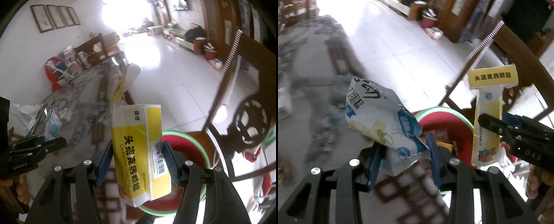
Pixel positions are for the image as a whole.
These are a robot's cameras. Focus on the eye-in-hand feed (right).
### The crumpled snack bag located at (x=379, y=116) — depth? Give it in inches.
3.7 inches

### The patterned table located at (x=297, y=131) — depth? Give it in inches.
7.1 inches

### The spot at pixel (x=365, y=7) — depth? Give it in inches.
80.7 inches

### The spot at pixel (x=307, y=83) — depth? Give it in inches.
9.1 inches

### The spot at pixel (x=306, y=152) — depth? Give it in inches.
6.8 inches

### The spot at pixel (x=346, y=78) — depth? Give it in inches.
10.6 inches

